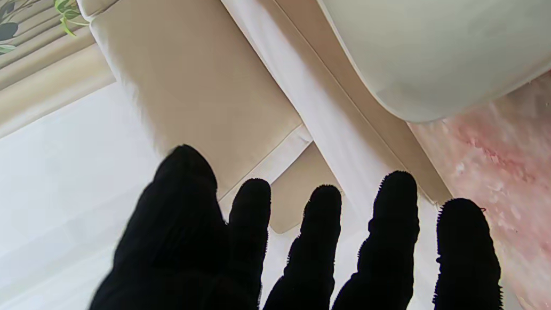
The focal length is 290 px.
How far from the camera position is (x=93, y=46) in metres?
0.483

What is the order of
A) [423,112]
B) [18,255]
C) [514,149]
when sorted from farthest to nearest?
[18,255] → [514,149] → [423,112]

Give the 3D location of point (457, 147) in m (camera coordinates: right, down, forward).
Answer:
(0.225, -0.009, 0.363)

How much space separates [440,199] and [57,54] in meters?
0.644

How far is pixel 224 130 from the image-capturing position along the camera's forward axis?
458 mm

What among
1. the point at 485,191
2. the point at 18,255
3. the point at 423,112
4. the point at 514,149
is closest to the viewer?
the point at 423,112

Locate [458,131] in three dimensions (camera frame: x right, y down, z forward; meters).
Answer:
(0.216, -0.027, 0.347)

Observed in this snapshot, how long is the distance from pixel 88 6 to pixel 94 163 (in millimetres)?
261

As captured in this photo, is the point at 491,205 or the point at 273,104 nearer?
the point at 491,205

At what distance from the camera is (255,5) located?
0.502 m

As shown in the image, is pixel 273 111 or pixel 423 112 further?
pixel 273 111

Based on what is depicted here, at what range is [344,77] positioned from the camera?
472 millimetres

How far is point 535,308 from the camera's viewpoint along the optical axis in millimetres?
346

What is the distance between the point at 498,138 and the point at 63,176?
0.593 meters

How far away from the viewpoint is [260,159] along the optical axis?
45.1 centimetres

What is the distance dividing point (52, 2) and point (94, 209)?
0.356 metres

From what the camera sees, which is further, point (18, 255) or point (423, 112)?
point (18, 255)

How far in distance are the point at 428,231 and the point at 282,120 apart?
27.4 centimetres

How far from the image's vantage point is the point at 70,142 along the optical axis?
46.9cm

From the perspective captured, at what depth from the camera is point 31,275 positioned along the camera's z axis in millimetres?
441

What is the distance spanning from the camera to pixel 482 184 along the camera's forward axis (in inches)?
13.56

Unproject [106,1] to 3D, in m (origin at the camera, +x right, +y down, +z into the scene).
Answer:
(-0.285, -0.258, 0.495)

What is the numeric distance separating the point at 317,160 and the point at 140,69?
0.317m
